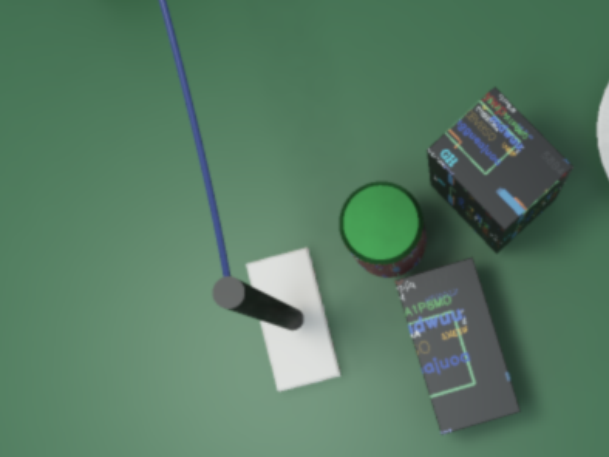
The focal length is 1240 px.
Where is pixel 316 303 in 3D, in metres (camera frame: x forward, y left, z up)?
(1.066, -0.010, -0.065)

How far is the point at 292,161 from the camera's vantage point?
1.100m

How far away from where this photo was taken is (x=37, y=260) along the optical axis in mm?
1116

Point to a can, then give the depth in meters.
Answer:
[384,229], 0.960 meters

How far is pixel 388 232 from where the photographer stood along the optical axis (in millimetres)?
959

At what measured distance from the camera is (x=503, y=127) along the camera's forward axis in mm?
916

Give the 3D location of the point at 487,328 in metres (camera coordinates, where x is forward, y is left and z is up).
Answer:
(0.989, -0.147, -0.080)

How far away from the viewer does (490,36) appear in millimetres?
1093

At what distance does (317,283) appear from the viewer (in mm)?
1079

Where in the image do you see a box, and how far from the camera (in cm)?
(456, 346), 99.0 cm

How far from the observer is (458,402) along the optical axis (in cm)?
98.4

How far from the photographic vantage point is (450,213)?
42.41 inches
